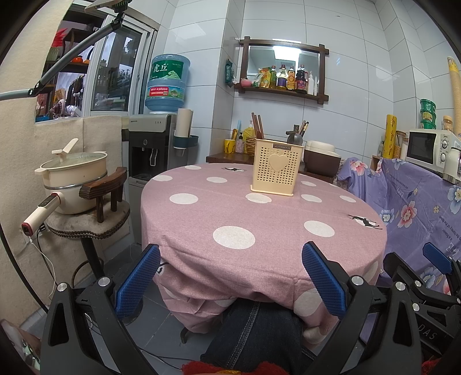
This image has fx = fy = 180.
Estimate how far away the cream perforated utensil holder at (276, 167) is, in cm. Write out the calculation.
True span ≈ 13.5 cm
Edge pixels: (253, 164), (298, 170)
Apparent span = √((298 - 253)² + (170 - 164)²) = 45 px
Depth = focal length · true span / apparent span = 180 · 13.5 / 45 = 54.0 cm
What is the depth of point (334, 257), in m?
0.246
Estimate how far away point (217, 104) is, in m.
1.096
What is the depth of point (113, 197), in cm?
50.7
